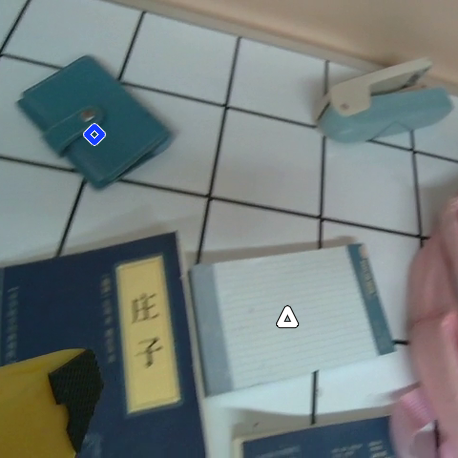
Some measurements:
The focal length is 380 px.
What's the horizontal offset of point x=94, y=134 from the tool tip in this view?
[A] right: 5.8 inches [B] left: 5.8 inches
B

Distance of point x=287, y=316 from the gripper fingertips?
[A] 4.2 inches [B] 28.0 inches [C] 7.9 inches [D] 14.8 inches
C

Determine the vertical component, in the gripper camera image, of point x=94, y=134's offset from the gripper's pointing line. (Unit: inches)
Up: 0.3 inches.

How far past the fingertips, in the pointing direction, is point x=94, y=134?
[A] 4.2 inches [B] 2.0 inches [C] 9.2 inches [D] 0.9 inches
C

